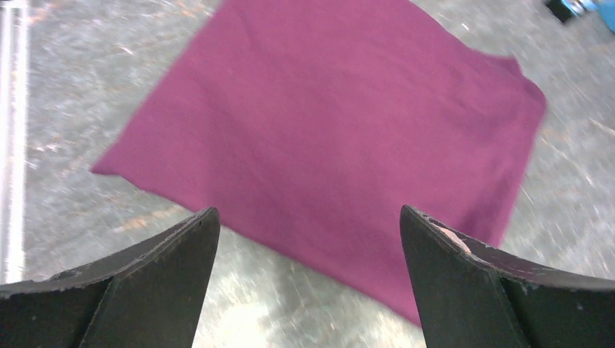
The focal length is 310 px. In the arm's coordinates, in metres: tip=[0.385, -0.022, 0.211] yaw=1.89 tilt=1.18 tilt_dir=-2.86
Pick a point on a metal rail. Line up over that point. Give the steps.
Metal rail: at (11, 145)
Going straight down, the gripper lands at: (296, 237)
Gap right in the picture ≈ -0.300 m
Gap up in the picture ≈ 0.100 m
Picture right, in the arm's axes = (cos(yaw), sin(yaw)) = (cos(1.89), sin(1.89)) = (-0.314, 0.949)
Picture up, in the arm's axes = (-sin(yaw), cos(yaw)) = (-0.949, -0.314)
Move = gap right × picture right + gap up × picture up = -0.300 × (-0.314, 0.949) + 0.100 × (-0.949, -0.314) = (-0.001, -0.316) m
Goal = tip + move = (0.385, -0.022) + (-0.001, -0.316) = (0.384, -0.338) m
Distance to move = √((-0.001)² + (-0.316)²) = 0.316 m
Lined up before the move (within 0.02 m)? 0.316 ≥ 0.02, so no
